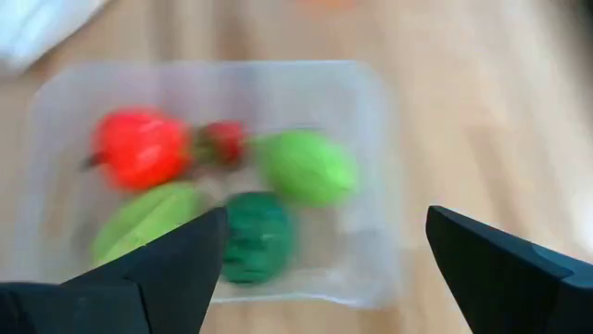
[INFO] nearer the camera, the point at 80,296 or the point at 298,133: point at 80,296
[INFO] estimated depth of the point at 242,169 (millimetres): 233
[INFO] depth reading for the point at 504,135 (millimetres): 260
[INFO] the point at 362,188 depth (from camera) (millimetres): 242
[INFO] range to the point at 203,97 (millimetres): 252
